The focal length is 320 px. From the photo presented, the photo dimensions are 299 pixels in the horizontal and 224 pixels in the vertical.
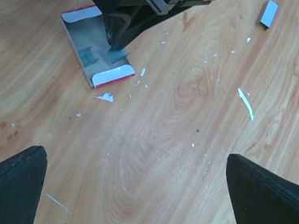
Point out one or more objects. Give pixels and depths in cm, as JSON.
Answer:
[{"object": "box", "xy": [97, 51], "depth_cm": 27.4}]

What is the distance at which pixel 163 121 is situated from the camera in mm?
277

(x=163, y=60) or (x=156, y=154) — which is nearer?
(x=156, y=154)

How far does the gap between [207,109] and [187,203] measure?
0.09 m

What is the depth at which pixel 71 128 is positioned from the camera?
25.0cm

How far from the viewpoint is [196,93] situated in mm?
296

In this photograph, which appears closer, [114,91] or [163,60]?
[114,91]

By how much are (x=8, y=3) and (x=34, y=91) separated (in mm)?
82

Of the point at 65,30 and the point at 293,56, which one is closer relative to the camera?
the point at 65,30

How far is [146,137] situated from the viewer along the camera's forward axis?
0.27 metres

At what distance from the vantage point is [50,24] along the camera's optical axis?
269 millimetres

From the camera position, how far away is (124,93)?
0.895 ft

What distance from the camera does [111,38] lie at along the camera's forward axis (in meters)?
0.24

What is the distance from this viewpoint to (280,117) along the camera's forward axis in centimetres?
31.8

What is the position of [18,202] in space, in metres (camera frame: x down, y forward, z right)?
(0.034, 0.114, -0.049)

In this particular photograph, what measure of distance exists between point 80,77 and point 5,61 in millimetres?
61

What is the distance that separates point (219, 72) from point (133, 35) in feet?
0.35

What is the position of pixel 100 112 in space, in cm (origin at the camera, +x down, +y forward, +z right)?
(0.1, 26.2, -4.1)
